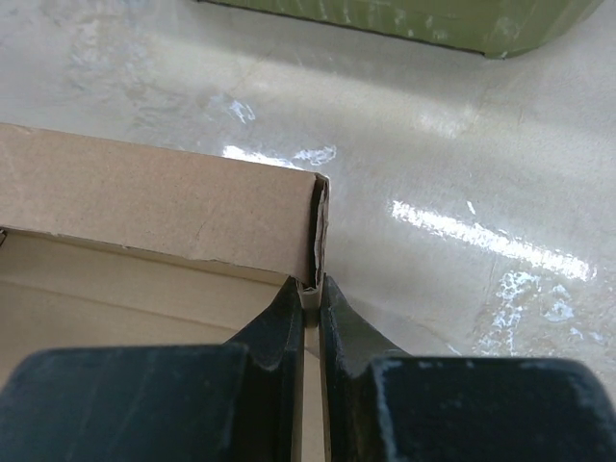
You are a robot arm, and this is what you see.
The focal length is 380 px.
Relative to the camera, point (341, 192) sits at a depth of 0.283 metres.
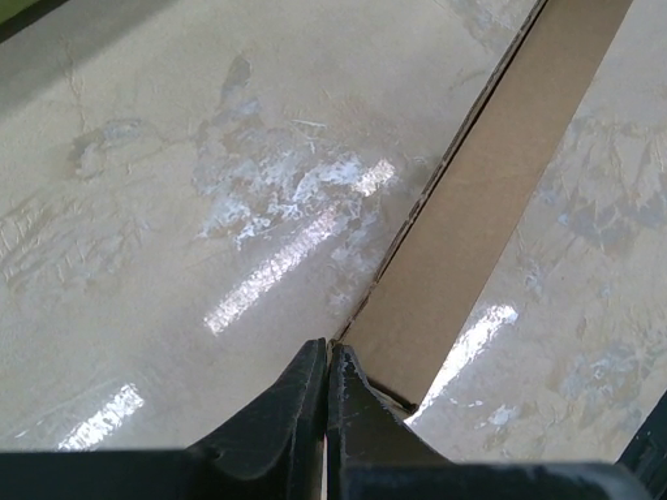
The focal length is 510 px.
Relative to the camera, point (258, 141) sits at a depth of 0.306 metres.
